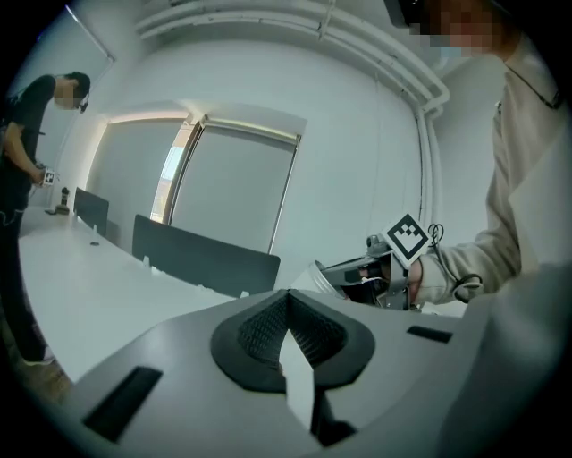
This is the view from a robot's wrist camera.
The spot at pixel column 392, row 241 has a depth from the camera of 0.173m.
A string stretched from the spot at pixel column 383, row 223 to the cup at column 314, row 276 would measure 0.832m.
From the viewpoint of this photo, the cup at column 314, row 276 is 0.194m away.
The distance between the lens and the spot at pixel column 208, row 201 is 0.787m.
